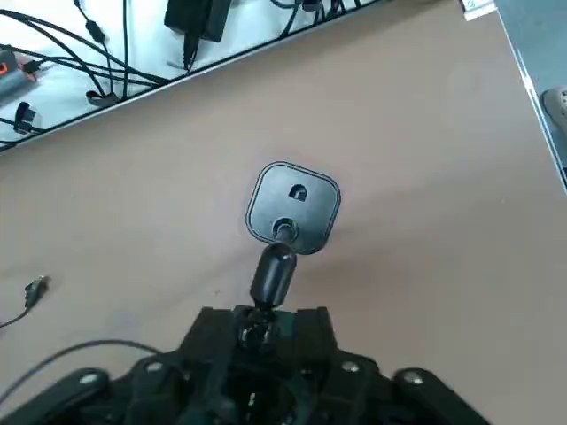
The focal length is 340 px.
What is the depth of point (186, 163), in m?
0.52
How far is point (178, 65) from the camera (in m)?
0.52
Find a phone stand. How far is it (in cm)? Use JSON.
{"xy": [294, 204], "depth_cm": 50.2}
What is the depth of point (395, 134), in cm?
51.7
